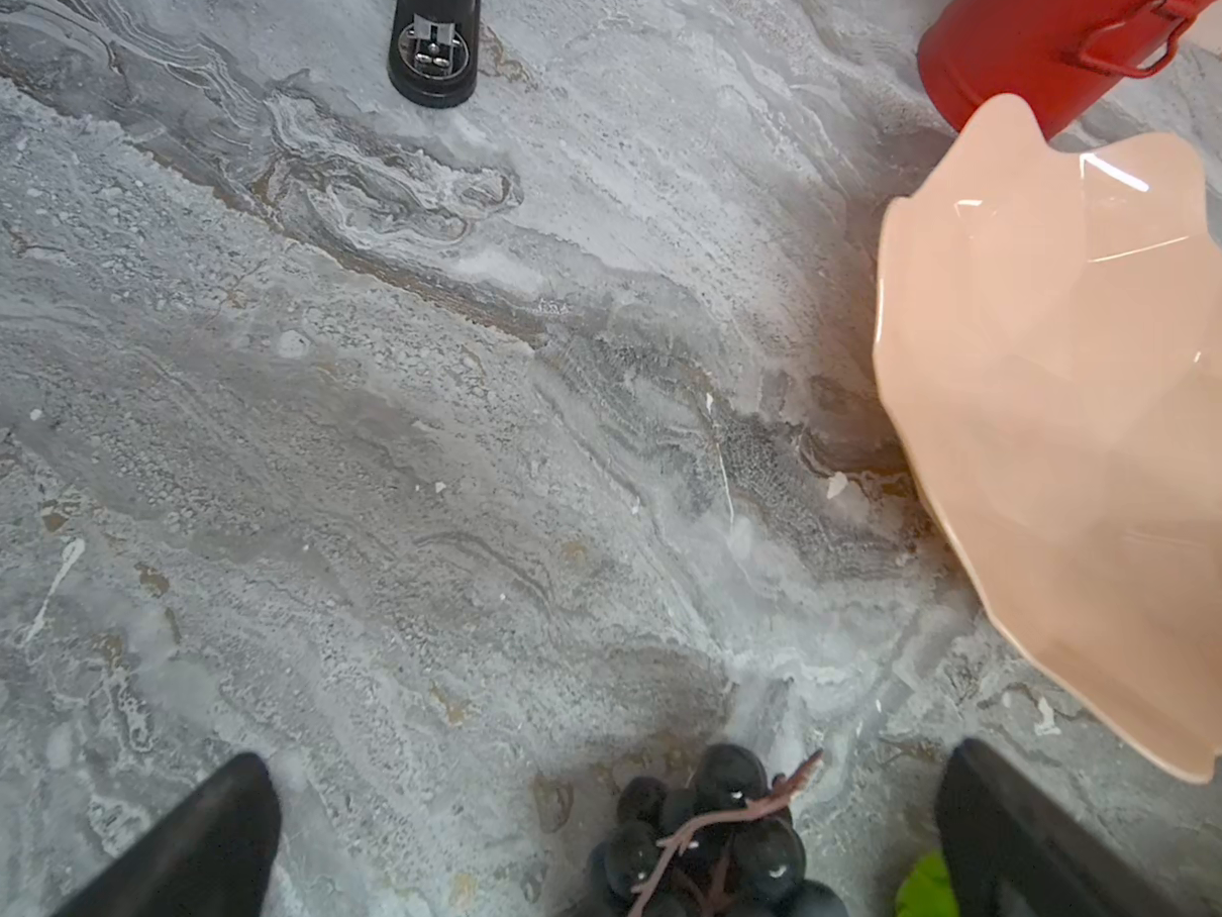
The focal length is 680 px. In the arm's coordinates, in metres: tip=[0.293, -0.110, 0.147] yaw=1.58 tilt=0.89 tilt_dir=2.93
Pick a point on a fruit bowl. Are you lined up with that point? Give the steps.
Fruit bowl: at (1106, 372)
Where the gripper would land, going straight down: (486, 741)
Gap right in the image ~ 0.282 m
Gap up in the image ~ 0.144 m
Image right, in the arm's axes = (cos(yaw), sin(yaw)) = (cos(1.58), sin(1.58)) = (-0.009, 1.000)
Image up, in the arm's axes = (-sin(yaw), cos(yaw)) = (-1.000, -0.009)
Move = gap right * image right + gap up * image up = 0.282 * (-0.009, 1.000) + 0.144 * (-1.000, -0.009) = (-0.147, 0.281) m
Goal = tip + move = (0.293, -0.110) + (-0.147, 0.281) = (0.146, 0.171) m
Distance to move = sqrt((-0.147)**2 + 0.281**2) = 0.317 m
Lined up (within 0.02 m)? 0.317 >= 0.02, so no
